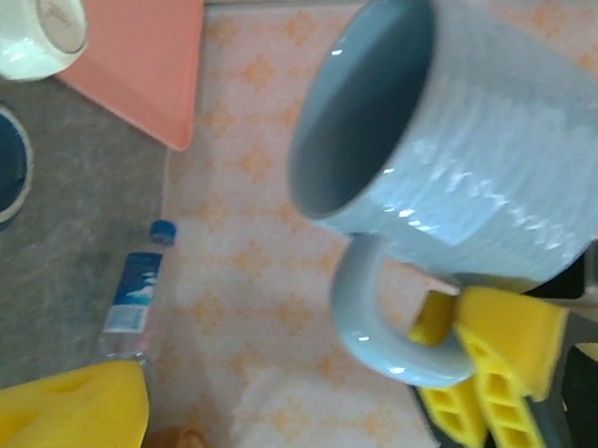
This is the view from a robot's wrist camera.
gripper move toward the white cup seen at (11, 9):
Left 7 inches, up 1 inch, forward 9 inches
